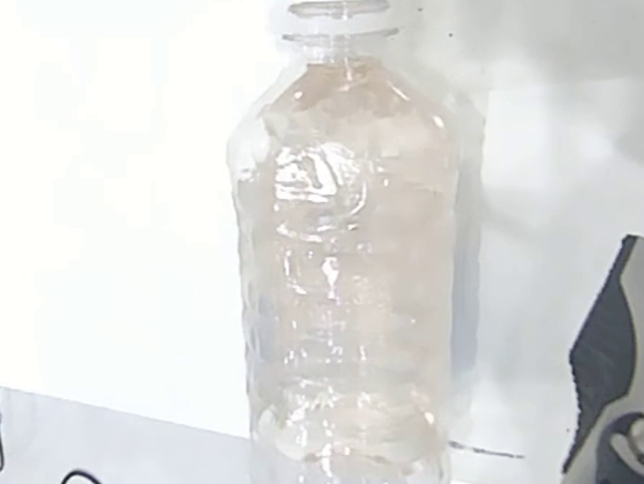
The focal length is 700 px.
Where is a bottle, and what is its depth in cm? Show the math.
Location: (345, 161)
Edges: (240, 262), (454, 247)
Span in pixels = sqrt((454 - 240)**2 + (262 - 247)**2) = 215 px
True span ~ 6.3 cm
Distance from the camera = focal length * true span / span in pixels = 700 * 6.3 / 215 = 20.5 cm
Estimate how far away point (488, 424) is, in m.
0.259
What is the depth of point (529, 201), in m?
0.224
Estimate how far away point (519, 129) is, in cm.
21.6
